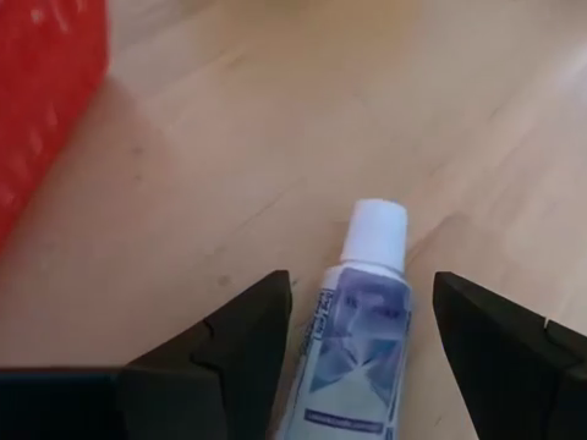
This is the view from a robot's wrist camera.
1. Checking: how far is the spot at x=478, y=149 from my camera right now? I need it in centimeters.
13.5
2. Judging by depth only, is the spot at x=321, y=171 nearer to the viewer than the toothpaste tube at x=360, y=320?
No
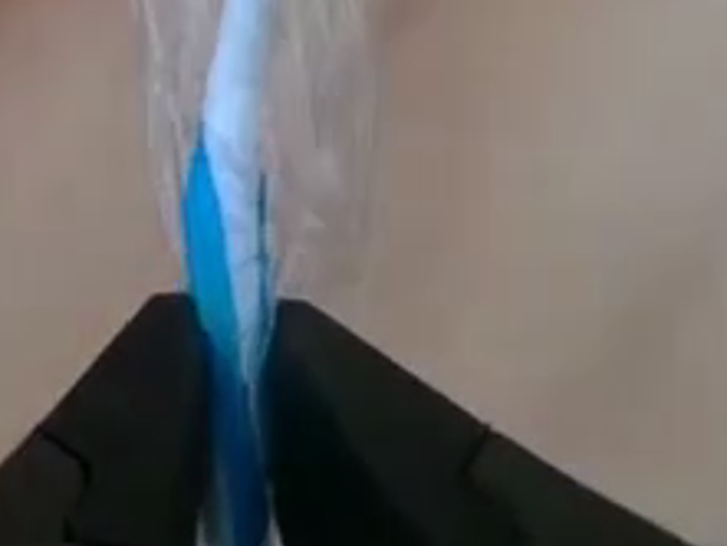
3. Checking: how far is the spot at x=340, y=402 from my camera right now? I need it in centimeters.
8.3
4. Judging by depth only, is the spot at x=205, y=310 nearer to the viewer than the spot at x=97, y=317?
Yes
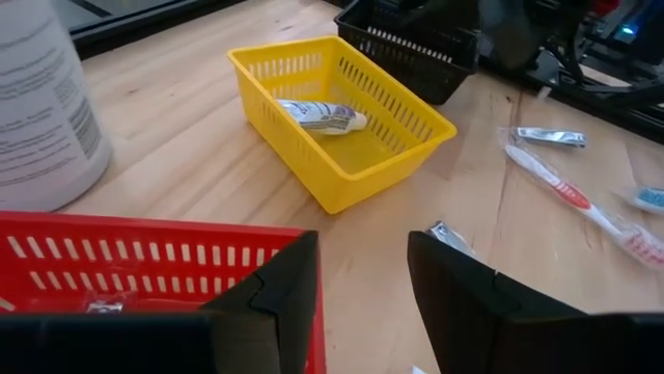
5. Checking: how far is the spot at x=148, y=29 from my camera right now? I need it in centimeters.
34.9
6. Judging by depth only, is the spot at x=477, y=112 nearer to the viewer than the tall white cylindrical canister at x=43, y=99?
No
